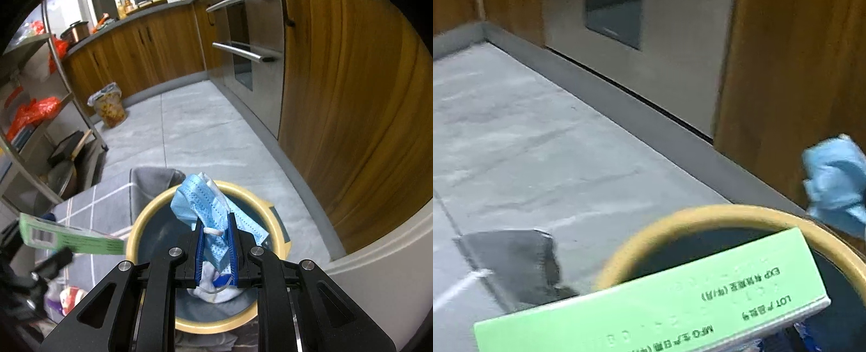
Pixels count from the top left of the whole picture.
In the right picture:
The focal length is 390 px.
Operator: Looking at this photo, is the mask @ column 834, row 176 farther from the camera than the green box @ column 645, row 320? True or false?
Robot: True
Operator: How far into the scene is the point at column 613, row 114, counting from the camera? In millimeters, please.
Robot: 935 mm
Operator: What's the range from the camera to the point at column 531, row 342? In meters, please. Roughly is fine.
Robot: 0.07 m
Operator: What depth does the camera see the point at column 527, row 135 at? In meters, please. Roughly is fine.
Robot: 0.91 m
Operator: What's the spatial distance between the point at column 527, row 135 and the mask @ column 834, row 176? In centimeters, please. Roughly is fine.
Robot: 81 cm
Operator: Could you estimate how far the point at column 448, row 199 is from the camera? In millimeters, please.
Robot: 731 mm
